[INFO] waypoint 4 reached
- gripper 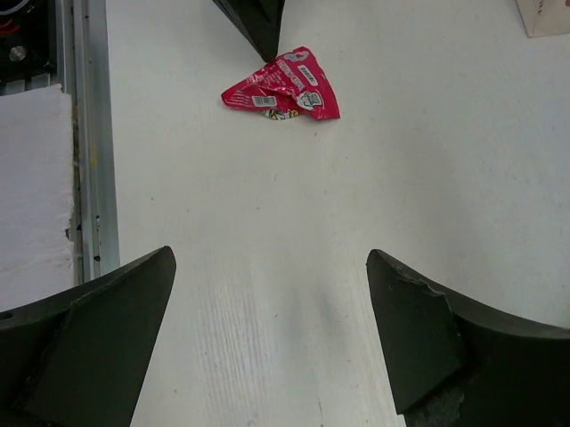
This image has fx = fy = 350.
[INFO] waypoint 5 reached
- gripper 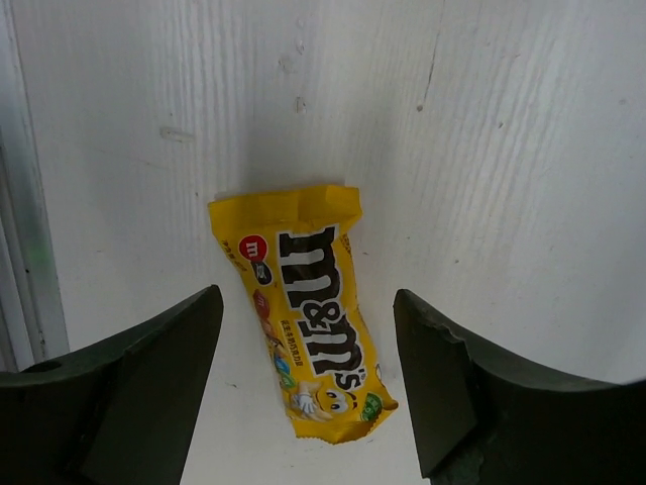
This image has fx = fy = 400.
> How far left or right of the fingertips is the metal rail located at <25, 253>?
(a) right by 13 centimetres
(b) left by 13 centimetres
b
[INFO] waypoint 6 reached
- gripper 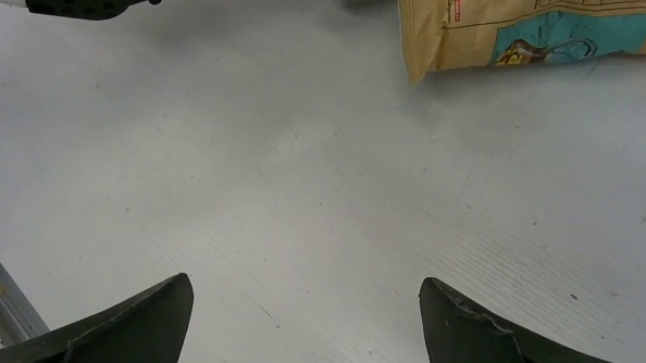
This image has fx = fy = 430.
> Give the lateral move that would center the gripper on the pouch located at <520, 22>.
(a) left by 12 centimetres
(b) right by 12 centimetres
b
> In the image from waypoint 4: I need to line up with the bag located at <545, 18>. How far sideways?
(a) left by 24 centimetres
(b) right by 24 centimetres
b
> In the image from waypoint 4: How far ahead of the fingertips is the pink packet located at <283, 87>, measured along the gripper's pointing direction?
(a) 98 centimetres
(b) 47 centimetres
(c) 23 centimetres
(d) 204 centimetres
c
